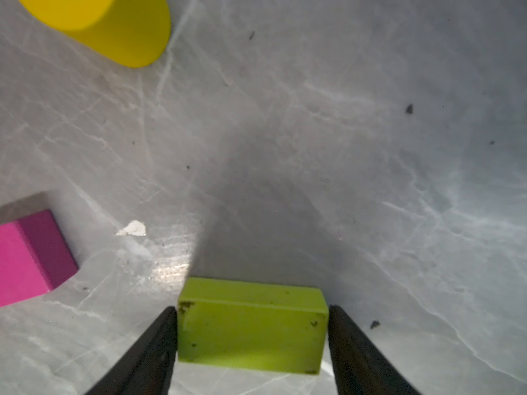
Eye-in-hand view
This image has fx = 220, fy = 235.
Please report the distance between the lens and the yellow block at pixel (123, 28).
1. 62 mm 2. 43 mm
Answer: 1
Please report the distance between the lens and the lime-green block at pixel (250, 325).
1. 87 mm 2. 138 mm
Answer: 1
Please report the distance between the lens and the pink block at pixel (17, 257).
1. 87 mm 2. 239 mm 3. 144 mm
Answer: 1
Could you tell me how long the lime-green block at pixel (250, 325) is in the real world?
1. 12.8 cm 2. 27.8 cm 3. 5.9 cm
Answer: 3
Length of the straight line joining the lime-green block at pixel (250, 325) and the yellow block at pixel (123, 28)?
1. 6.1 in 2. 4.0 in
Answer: 2
